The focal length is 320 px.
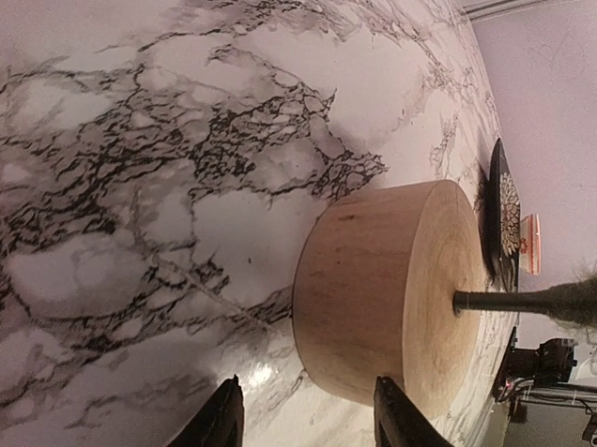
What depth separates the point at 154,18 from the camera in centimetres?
8.7

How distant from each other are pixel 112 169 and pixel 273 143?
0.207 feet

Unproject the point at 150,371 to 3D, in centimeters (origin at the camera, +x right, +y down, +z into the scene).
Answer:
(-4.5, 4.5, 8.2)

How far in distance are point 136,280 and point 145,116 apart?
0.163ft

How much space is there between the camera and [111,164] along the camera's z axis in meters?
0.079

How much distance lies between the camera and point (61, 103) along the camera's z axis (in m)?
0.068

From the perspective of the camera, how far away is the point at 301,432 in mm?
122

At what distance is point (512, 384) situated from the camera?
470 mm

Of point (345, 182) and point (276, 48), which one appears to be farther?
point (345, 182)

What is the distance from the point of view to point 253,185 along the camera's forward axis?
115 millimetres

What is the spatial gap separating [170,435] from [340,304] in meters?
0.075

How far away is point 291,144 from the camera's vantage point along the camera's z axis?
0.424 feet

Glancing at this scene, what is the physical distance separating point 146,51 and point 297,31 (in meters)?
0.079

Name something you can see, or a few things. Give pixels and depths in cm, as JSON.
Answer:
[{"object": "stump", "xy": [385, 289], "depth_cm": 9.7}]

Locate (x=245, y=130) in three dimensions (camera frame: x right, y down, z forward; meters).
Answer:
(-0.020, -0.034, 0.113)

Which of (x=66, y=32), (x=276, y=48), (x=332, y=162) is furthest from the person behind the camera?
(x=332, y=162)

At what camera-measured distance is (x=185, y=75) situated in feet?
0.316

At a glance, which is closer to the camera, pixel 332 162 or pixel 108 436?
pixel 108 436
